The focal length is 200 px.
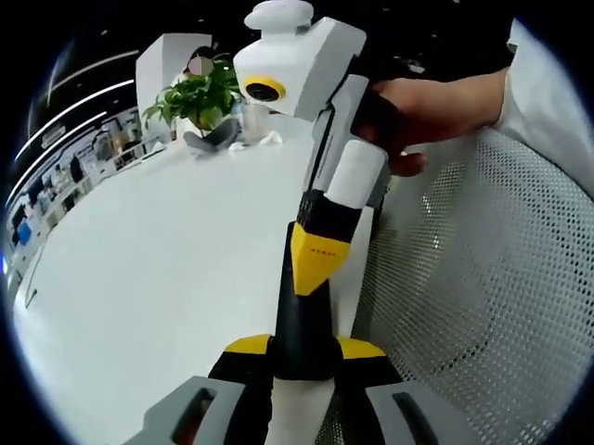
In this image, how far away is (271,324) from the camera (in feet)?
0.445

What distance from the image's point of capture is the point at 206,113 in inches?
17.50

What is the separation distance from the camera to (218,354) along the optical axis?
11.3cm

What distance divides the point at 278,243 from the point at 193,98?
0.547 meters

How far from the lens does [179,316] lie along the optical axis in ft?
0.434

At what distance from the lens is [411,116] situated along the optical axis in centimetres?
8.8

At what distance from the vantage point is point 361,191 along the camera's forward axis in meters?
0.083

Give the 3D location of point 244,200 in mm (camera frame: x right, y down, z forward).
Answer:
(-91, -54, 269)

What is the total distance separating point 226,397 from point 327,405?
79mm

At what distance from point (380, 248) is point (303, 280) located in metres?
0.128

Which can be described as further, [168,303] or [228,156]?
[228,156]

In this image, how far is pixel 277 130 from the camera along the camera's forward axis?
0.682 metres

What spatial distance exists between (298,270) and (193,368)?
0.362 ft

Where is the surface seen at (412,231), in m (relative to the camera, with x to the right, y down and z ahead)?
(0.103, -0.006, 0.173)

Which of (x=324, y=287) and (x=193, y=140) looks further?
(x=193, y=140)

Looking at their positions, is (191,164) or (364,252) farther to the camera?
(191,164)

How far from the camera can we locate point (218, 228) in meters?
0.222
